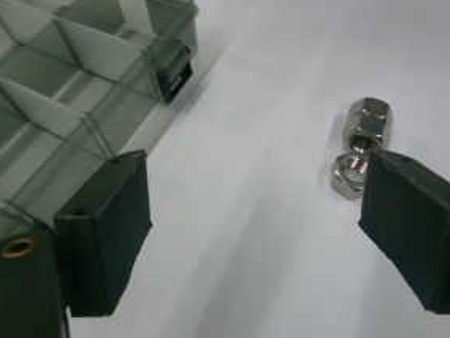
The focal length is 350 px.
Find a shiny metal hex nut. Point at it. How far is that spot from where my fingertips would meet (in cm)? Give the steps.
Where the fingertips would meet: at (258, 170), depth ≈ 11.4 cm
Shiny metal hex nut: at (349, 167), depth ≈ 17.8 cm
Ahead = object depth - fingertip depth = 17.8 - 11.4 = 6.4 cm
Right of the fingertips ≈ 5.2 cm
Down from the fingertips ≈ 0.3 cm
Total distance = sqrt(ahead^2 + right^2 + down^2) = sqrt(6.4^2 + 5.2^2 + 0.3^2) = 8.3 cm
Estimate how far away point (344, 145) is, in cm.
19.2
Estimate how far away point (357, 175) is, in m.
0.177
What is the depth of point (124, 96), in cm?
17.3
